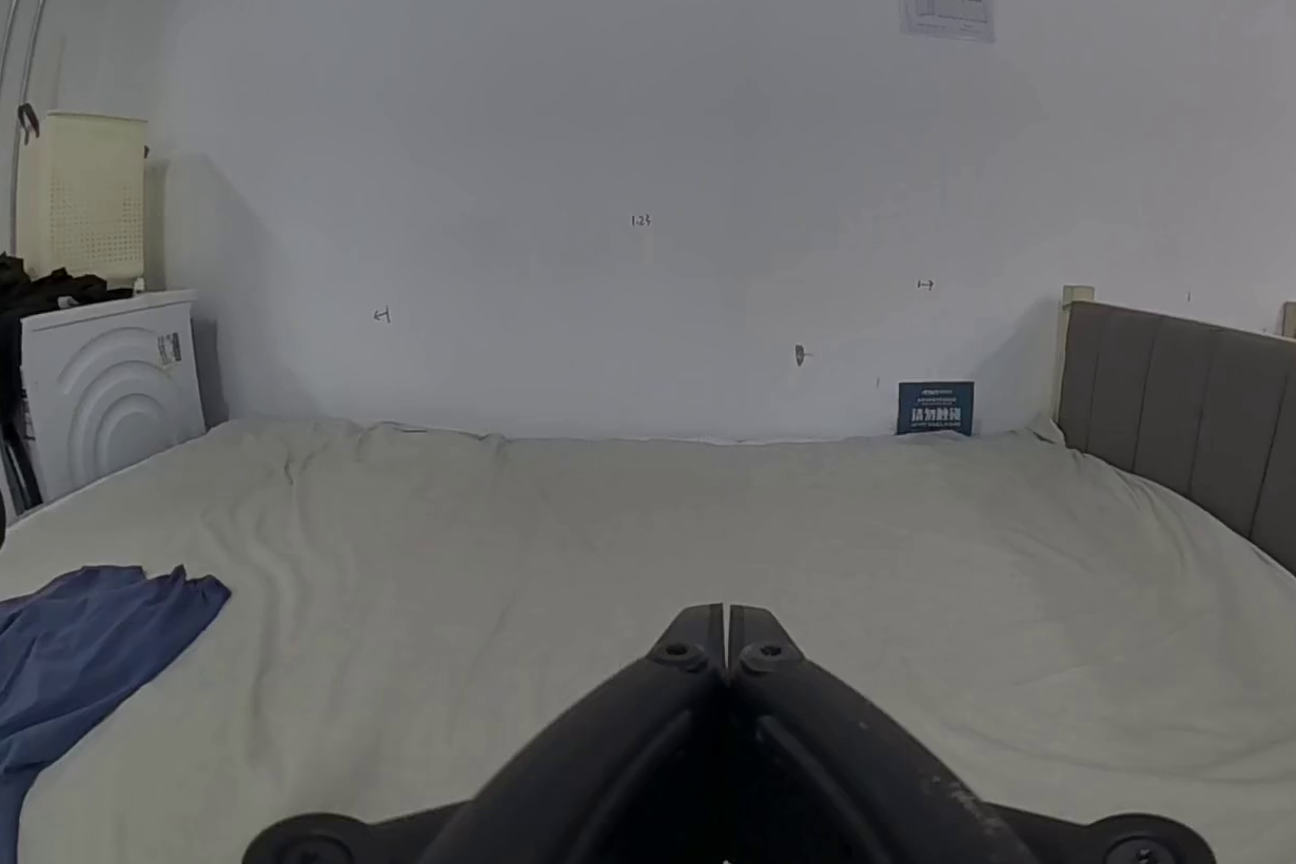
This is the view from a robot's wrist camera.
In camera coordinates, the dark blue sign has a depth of 1278mm.
